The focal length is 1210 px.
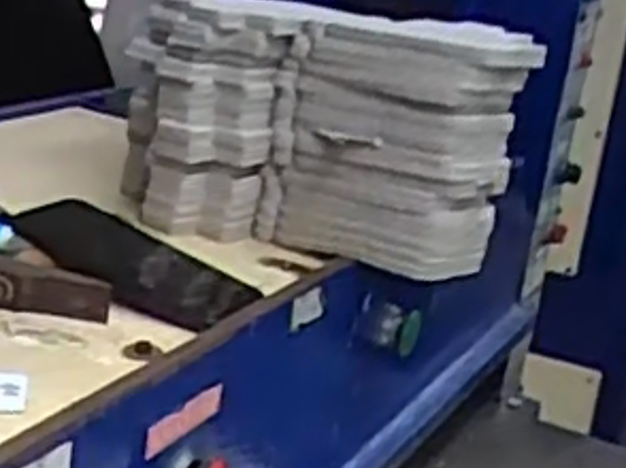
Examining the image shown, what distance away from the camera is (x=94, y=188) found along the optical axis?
1.114 m

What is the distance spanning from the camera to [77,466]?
0.598m

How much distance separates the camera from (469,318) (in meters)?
1.267

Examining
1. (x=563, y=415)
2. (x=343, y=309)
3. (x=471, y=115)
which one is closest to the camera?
(x=471, y=115)

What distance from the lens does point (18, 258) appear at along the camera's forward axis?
747 millimetres

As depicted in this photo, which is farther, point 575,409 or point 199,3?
point 575,409

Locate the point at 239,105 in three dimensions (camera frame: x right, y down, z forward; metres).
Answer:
(-0.053, -0.093, 0.885)

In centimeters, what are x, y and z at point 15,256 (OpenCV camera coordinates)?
(-18.5, 1.4, 75.1)

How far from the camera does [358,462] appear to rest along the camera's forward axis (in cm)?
98.9

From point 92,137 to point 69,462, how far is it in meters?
0.622

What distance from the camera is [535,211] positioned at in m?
1.403

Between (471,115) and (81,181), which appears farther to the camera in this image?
(81,181)

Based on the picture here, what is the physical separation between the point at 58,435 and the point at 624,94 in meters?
1.596

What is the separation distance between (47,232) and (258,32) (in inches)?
8.17

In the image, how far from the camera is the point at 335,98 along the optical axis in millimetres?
857

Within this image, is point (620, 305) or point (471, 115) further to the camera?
point (620, 305)

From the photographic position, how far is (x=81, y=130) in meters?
1.181

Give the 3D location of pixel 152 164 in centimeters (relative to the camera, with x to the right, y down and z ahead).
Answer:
(-11.8, -5.1, 89.2)

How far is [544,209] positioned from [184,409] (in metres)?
0.822

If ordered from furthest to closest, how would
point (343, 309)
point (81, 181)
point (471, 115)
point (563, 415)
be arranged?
point (563, 415) > point (81, 181) > point (343, 309) > point (471, 115)

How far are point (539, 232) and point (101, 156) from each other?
556 mm

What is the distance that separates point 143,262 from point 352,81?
0.206 meters
